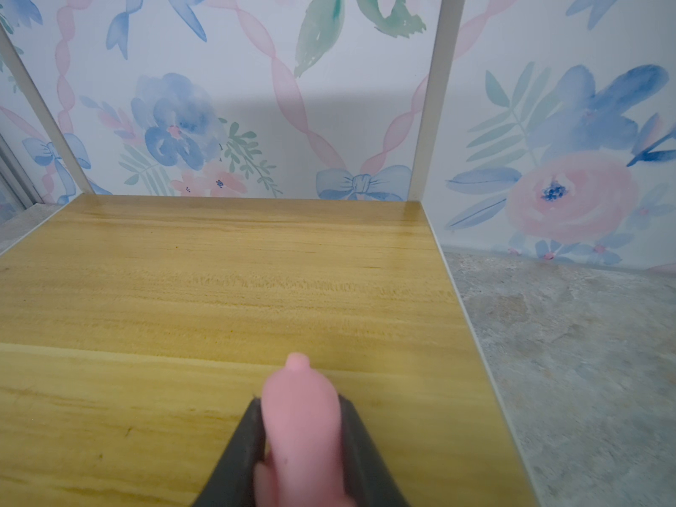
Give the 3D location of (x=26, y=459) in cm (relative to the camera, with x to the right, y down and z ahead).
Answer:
(-11.1, 6.9, 8.8)

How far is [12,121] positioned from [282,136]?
511 millimetres

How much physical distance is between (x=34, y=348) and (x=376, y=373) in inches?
6.34

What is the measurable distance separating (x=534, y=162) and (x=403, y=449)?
1.351 ft

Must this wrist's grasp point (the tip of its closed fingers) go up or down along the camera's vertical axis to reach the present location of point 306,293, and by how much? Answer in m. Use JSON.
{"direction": "up", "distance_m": 0.029}

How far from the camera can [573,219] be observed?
1.450 feet

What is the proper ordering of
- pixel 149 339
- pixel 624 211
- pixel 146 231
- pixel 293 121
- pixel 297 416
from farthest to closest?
pixel 624 211 > pixel 293 121 > pixel 146 231 > pixel 149 339 > pixel 297 416

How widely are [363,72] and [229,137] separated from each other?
0.212m

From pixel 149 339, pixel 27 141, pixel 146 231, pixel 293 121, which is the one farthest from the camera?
pixel 27 141

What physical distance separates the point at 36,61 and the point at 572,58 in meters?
0.717

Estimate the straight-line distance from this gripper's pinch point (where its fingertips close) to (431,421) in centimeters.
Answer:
5.3

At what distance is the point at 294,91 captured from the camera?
378 mm

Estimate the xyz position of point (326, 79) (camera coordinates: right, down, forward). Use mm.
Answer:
(-17, -210, 367)

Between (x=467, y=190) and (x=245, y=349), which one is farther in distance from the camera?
(x=467, y=190)

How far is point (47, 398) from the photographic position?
0.103m

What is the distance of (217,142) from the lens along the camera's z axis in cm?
42.8

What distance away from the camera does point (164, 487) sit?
88 mm

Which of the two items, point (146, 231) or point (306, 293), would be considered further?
point (146, 231)

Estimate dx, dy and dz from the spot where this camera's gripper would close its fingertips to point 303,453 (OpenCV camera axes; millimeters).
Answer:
(5, -3, -22)

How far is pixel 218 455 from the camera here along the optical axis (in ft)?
0.316

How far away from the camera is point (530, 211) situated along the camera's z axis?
44.1cm

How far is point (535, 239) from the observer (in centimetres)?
46.6

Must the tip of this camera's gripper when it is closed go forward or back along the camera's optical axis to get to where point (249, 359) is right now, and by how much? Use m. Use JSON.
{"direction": "forward", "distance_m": 0.031}

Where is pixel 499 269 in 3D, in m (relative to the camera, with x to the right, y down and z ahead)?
(0.219, 0.021, 0.430)

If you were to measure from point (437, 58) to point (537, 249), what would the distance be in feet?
1.298

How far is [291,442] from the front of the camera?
73 millimetres
